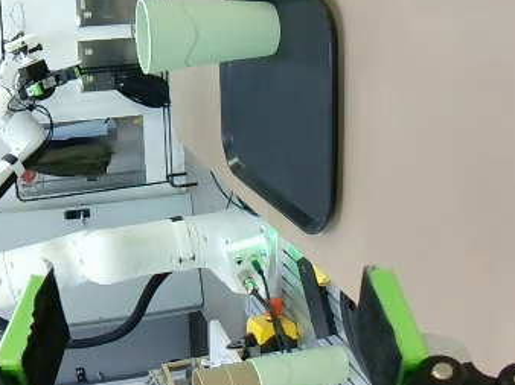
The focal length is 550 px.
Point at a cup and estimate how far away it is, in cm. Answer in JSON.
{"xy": [182, 35], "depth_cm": 58.9}
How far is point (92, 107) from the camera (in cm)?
437.6
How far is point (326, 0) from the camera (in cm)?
52.2
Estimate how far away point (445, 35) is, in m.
0.36
